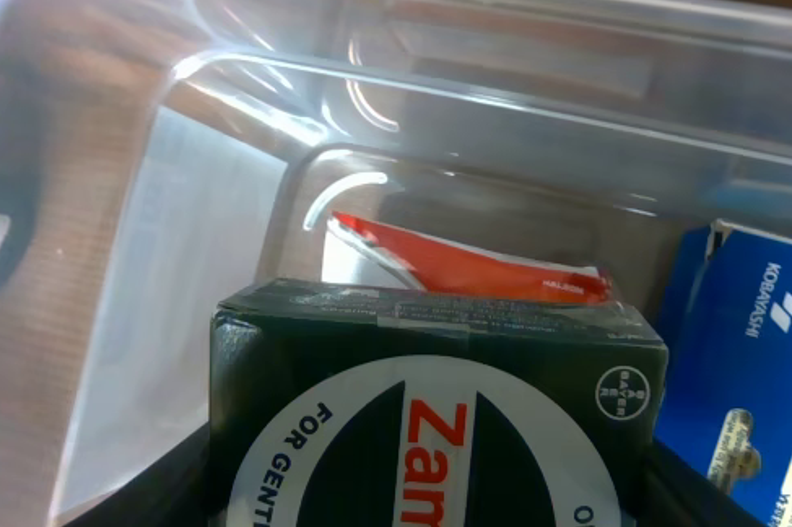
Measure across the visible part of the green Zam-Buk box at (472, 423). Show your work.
Physical span: about 6.0 cm
Endpoints: (210, 418), (650, 427)
Span in the image = sqrt((650 - 210)^2 + (427 - 418)^2) = 440 px
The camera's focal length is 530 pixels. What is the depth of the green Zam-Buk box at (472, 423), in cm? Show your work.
Distance = focal length * physical span / span in the image = 530 * 6.0 / 440 = 7.2 cm
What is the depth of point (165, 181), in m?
0.12
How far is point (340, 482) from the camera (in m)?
0.07
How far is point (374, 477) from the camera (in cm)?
7.2
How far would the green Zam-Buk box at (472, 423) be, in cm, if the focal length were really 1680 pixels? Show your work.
Distance = focal length * physical span / span in the image = 1680 * 6.0 / 440 = 22.9 cm
